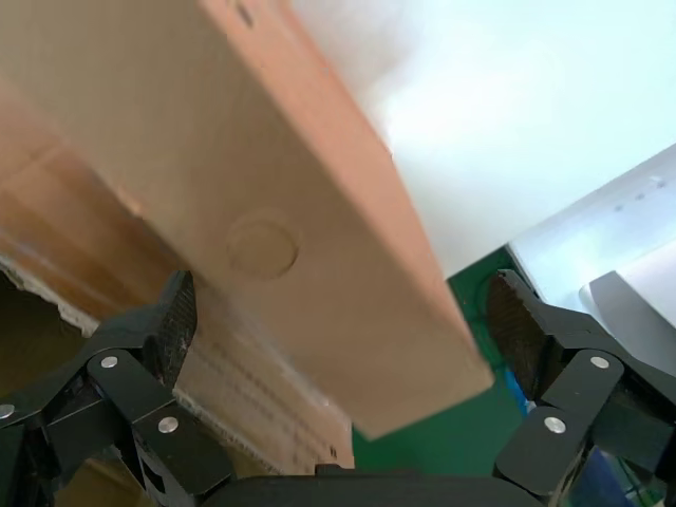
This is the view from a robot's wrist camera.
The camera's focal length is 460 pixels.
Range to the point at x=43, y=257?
19.3 centimeters
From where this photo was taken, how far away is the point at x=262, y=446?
26.5 centimeters
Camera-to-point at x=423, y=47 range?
33.7 centimeters
